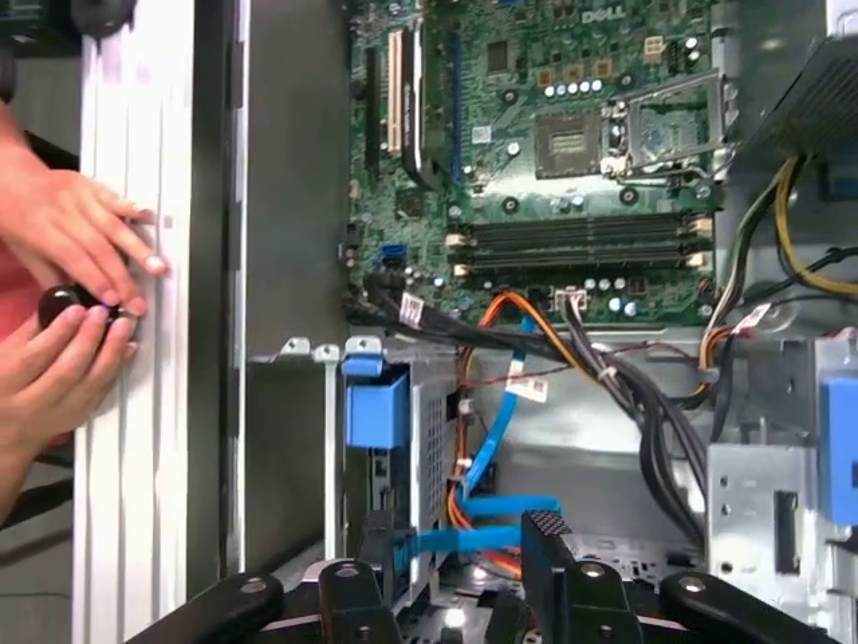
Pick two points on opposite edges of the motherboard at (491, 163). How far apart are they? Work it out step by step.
True size ≈ 24.6 cm
Edges: (351, 163), (715, 163)
Apparent size = 715 - 351 = 364 px
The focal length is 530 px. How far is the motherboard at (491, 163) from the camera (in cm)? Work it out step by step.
Depth = focal length * true size / apparent size = 530 * 24.6 / 364 = 35.8 cm
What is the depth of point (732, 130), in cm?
29.7
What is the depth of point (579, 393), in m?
0.36
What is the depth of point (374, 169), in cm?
38.9
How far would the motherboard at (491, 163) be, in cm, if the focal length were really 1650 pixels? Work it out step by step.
Depth = focal length * true size / apparent size = 1650 * 24.6 / 364 = 111.5 cm
